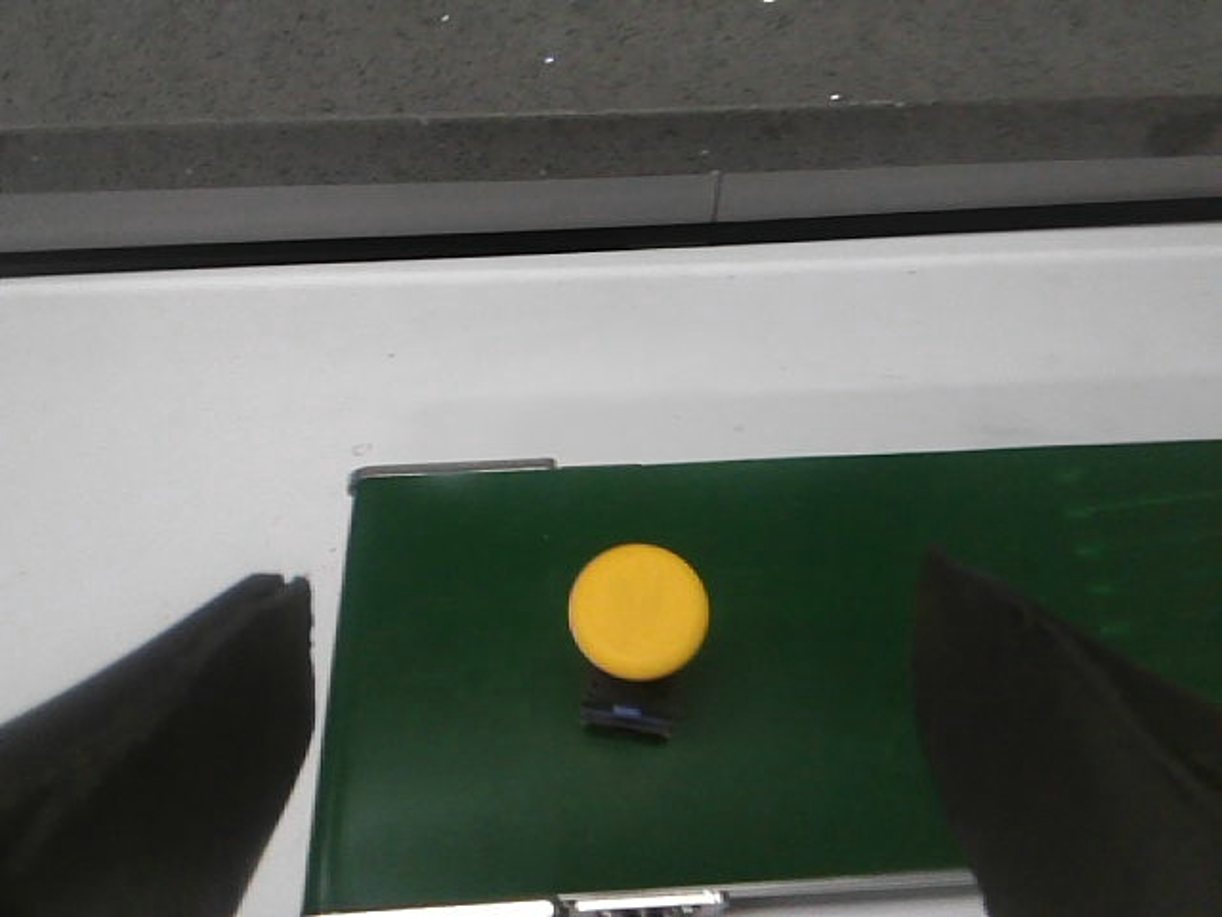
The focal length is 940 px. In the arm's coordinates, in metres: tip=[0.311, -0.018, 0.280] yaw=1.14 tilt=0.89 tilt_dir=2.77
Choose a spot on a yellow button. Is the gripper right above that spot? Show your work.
Yellow button: pixel (638, 600)
Where the gripper would land: (636, 865)
Error right in the image ~ 0.002 m
Error up in the image ~ 0.061 m
Image right, in the arm's axes = (cos(yaw), sin(yaw)) = (cos(1.14), sin(1.14)) = (0.418, 0.909)
Image up, in the arm's axes = (-sin(yaw), cos(yaw)) = (-0.909, 0.418)
Move = error right * image right + error up * image up = 0.002 * (0.418, 0.909) + 0.061 * (-0.909, 0.418) = (-0.055, 0.027) m
Goal = tip + move = (0.311, -0.018) + (-0.055, 0.027) = (0.256, 0.009) m
Distance to move = sqrt((-0.055)**2 + 0.027**2) = 0.061 m
Lined up (within 0.02 m)? 0.061 >= 0.02, so no
